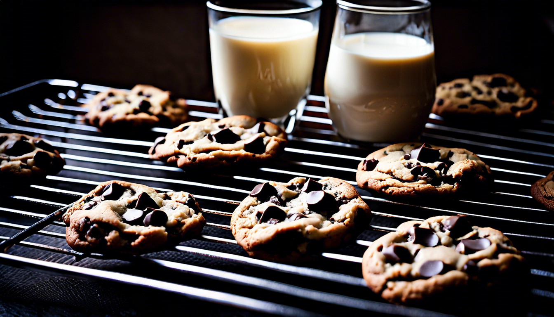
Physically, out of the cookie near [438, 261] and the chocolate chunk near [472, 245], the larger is the cookie.
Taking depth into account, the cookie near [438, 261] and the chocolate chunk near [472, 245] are 2.4 centimetres apart.
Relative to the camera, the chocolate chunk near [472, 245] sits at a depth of 31.0 centimetres.
